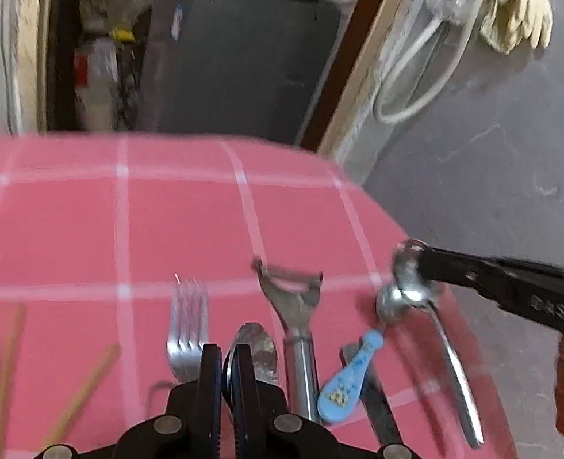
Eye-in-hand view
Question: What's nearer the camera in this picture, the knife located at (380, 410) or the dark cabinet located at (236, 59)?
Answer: the knife

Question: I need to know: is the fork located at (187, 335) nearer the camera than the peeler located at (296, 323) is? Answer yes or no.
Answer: yes

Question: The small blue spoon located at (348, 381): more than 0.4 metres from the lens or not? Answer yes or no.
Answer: no

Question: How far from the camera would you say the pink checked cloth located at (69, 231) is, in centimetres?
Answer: approximately 21.7 centimetres

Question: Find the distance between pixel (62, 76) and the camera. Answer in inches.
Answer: approximately 43.2 inches

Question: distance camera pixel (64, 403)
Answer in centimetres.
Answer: approximately 14.7 centimetres

